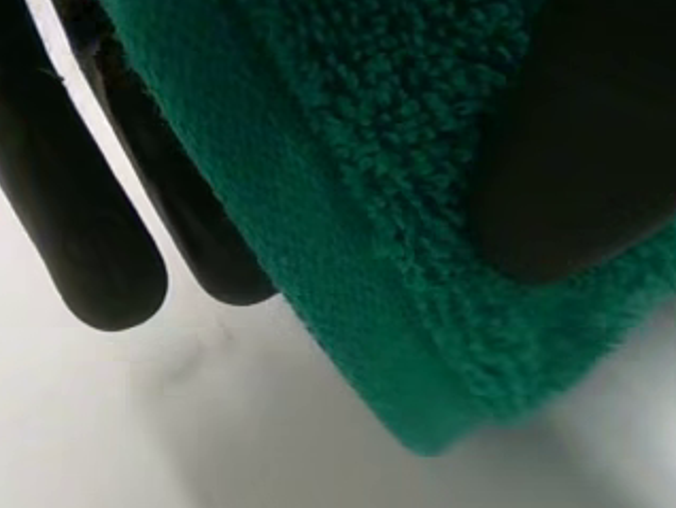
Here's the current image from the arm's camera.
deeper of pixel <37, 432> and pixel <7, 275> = pixel <7, 275>
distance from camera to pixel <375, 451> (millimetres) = 195
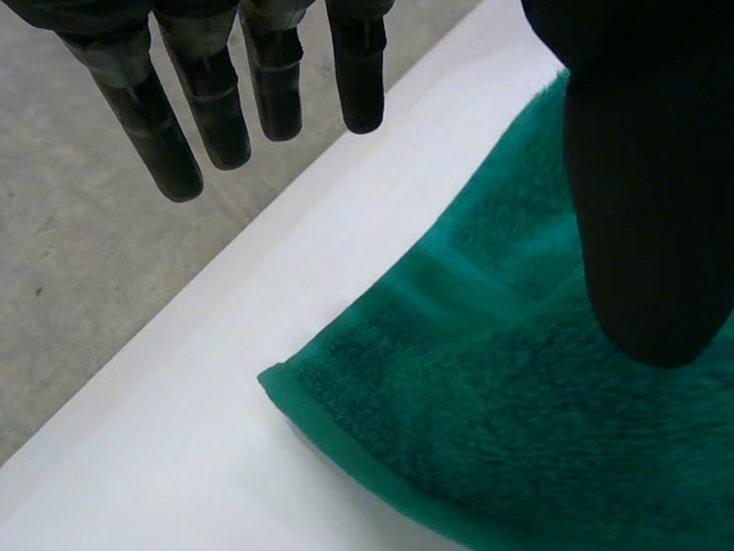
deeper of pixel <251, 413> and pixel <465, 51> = pixel <465, 51>
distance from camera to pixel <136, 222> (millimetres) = 551
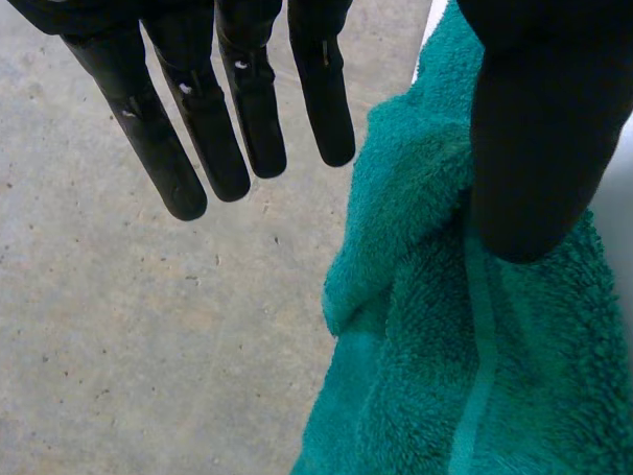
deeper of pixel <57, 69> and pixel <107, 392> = pixel <57, 69>
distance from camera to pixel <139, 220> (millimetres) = 424
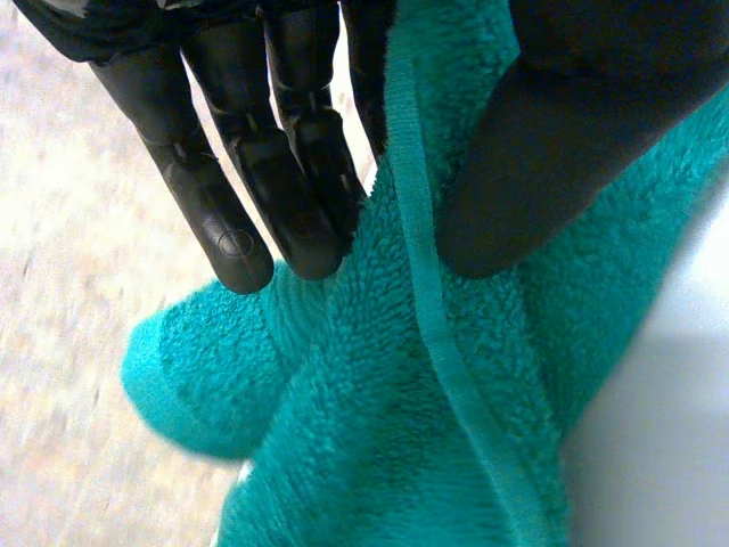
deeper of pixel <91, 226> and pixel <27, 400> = pixel <91, 226>
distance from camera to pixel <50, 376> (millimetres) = 394
